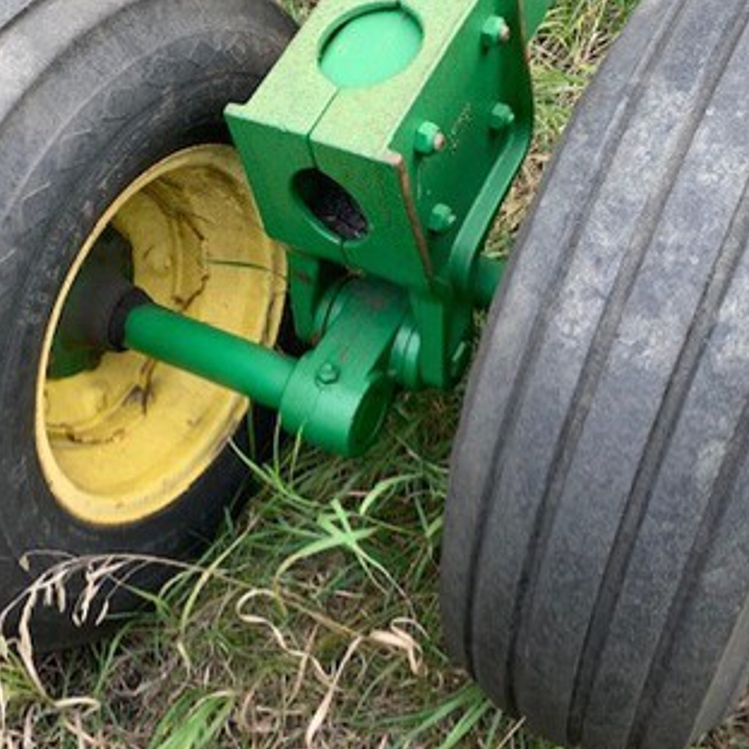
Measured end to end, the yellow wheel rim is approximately 0.39 m.
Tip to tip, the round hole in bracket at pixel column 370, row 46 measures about 0.09 m.
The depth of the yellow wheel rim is 2.06 m.
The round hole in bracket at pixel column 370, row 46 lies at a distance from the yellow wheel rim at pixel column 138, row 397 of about 0.54 m.
